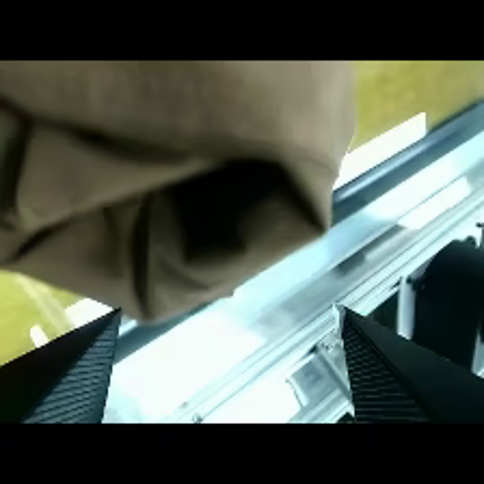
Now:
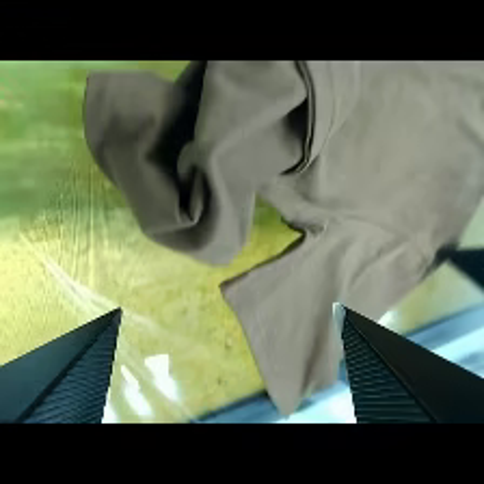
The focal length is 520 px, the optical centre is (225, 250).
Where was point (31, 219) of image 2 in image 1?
out of view
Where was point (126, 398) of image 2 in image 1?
out of view
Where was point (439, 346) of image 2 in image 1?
[359, 207]
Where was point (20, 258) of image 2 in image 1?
out of view
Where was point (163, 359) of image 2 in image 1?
out of view
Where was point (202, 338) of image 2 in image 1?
out of view
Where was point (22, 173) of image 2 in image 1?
out of view
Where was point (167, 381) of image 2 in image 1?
out of view
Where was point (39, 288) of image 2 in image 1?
out of view
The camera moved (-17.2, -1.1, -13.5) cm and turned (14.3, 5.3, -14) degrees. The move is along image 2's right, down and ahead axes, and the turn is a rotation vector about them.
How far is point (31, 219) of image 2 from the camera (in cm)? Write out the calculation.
Same point in image 1: out of view, so can't triangulate
Estimated depth ≈ 25.4 cm
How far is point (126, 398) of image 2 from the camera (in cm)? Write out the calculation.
Same point in image 1: out of view, so can't triangulate
Estimated depth ≈ 33.6 cm
